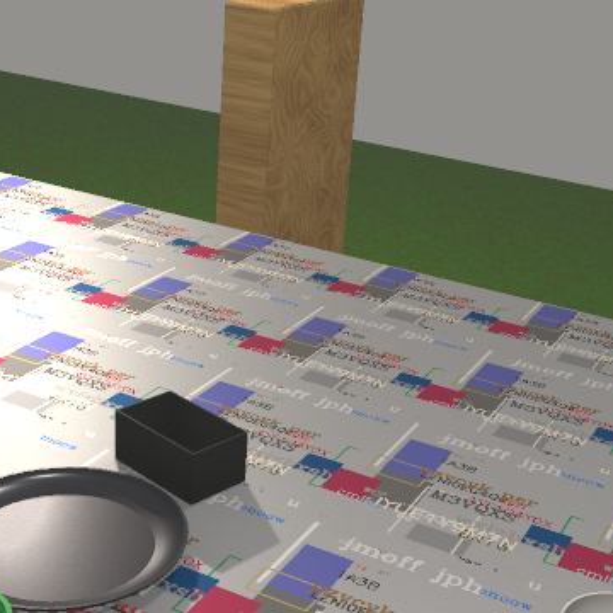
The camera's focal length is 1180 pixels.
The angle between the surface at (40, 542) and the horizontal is 0°.
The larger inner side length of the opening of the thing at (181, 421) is 9 centimetres.
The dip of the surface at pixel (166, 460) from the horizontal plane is 90°.
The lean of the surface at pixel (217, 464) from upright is 0°.
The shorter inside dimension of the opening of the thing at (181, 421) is 5 centimetres.
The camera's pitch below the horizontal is 22°.
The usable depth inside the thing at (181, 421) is 4 centimetres.
